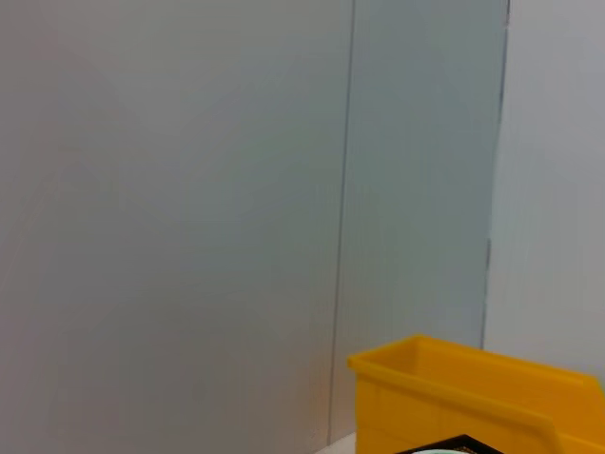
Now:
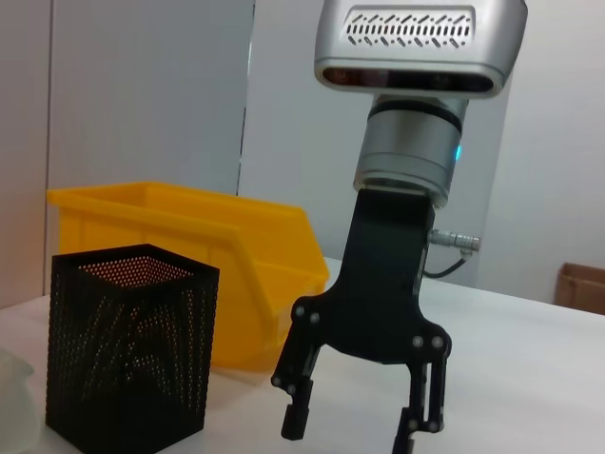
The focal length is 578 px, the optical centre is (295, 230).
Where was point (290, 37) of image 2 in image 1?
[536, 170]
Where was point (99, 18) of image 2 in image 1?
[374, 189]
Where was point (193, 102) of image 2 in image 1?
[444, 244]
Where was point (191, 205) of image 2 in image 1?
[466, 362]
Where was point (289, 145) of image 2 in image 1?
[538, 275]
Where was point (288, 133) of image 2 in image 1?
[537, 264]
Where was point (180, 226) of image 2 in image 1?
[480, 405]
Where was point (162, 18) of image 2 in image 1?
[421, 176]
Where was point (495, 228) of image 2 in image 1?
out of view
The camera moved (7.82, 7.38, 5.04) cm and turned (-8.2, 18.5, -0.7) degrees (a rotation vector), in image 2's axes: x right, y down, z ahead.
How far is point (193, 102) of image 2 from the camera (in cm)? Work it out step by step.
Match in image 1: (444, 244)
Lens distortion: small
Corrected for the turn = (444, 244) rotated by (8.2, -18.5, 0.7) degrees = (254, 162)
Parallax in x = 254 - 193 = 61 px
Pixels from centre = 254 - 295 = -41 px
Depth = (focal length * move right - pixels from centre * move ahead) / parallax = (578 * 7.82 - (-41) * 5.04) / 61 = (4519.96 - (-206.64)) / 61 = 4726.6 / 61 = 77.5 cm
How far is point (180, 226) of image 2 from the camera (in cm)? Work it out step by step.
Match in image 1: (480, 405)
Lens distortion: small
Corrected for the turn = (480, 405) rotated by (8.2, -18.5, 0.7) degrees = (283, 312)
Parallax in x = 283 - 180 = 103 px
Pixels from centre = 283 - 295 = -12 px
Depth = (focal length * move right - pixels from centre * move ahead) / parallax = (578 * 7.82 - (-12) * 5.04) / 103 = (4519.96 - (-60.48)) / 103 = 4580.44 / 103 = 44.5 cm
